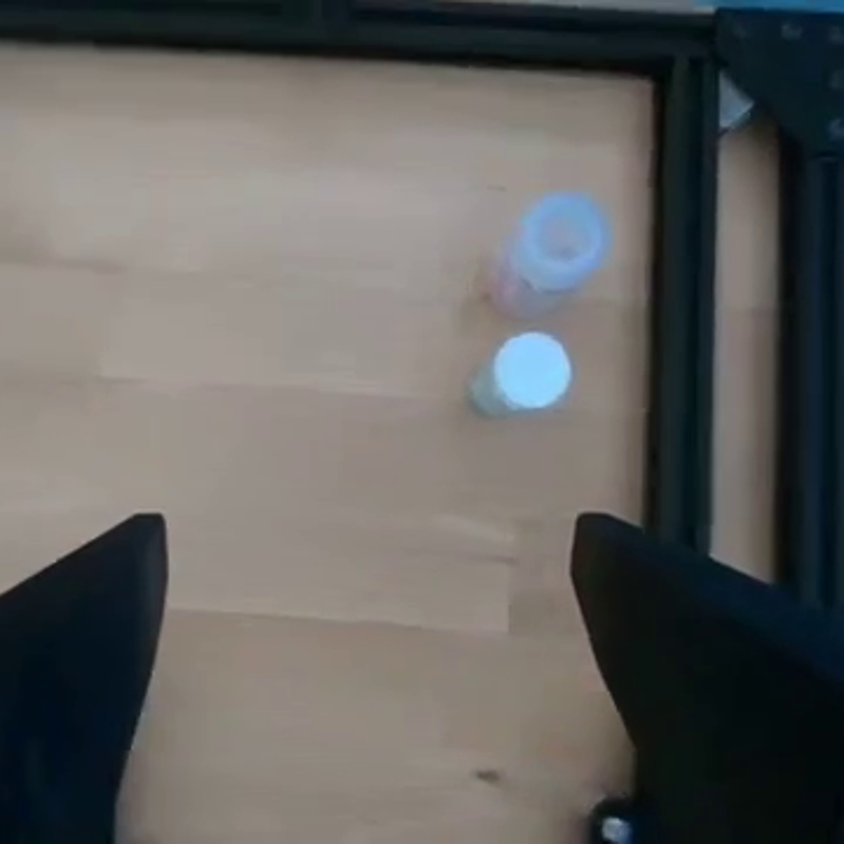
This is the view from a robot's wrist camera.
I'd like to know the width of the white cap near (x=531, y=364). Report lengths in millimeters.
28 mm
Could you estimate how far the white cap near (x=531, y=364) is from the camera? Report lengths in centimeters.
26.0 cm
